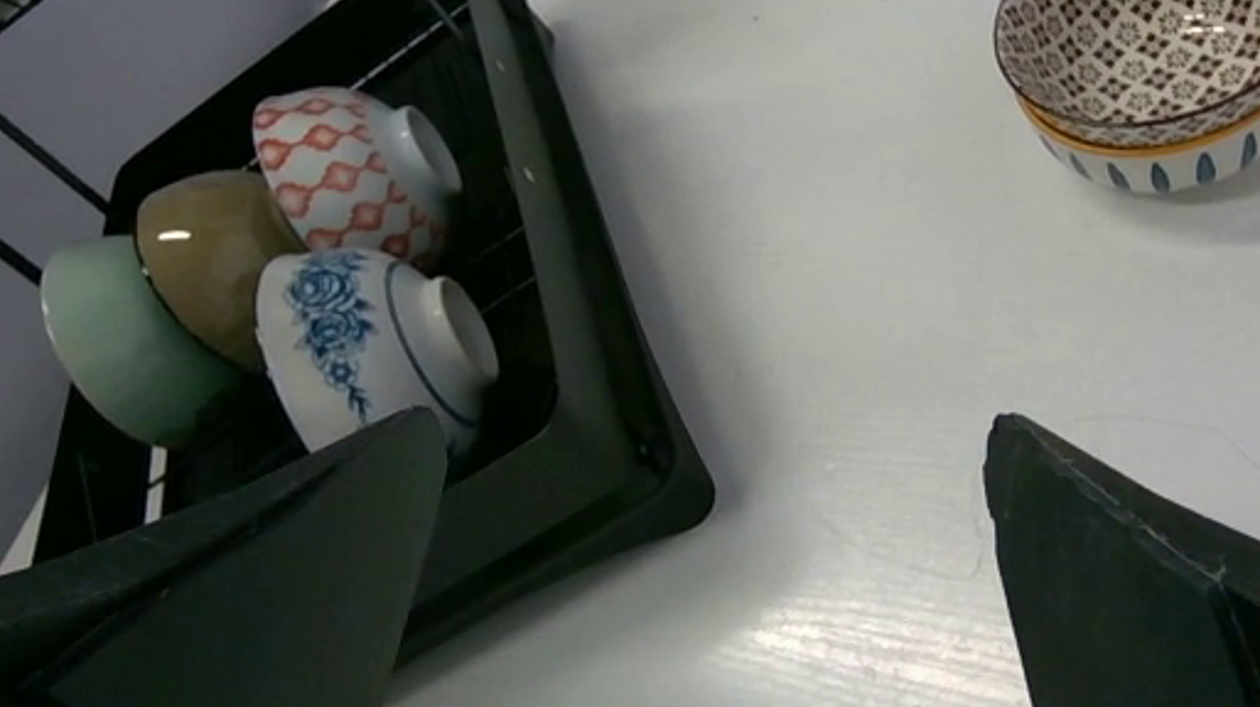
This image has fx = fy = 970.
<question>The mint green bowl at pixel (124, 352) is the target. Which way does the round brown-lattice ceramic bowl at pixel (1172, 8) have to move in the image to reach it, right or left?</question>
<answer>left</answer>
<question>To reach the round brown-lattice ceramic bowl at pixel (1172, 8), which vertical direction in the picture must the mint green bowl at pixel (124, 352) travel?</question>
<answer>up</answer>
<question>Taking the round brown-lattice ceramic bowl at pixel (1172, 8) as the fixed target, in which direction, right or left, must the brown bowl at pixel (212, 229) travel within the frame?</question>
<answer>right</answer>
<question>When the brown bowl at pixel (212, 229) is moved to the mint green bowl at pixel (124, 352), is the motion up or down in the image?</question>
<answer>down</answer>
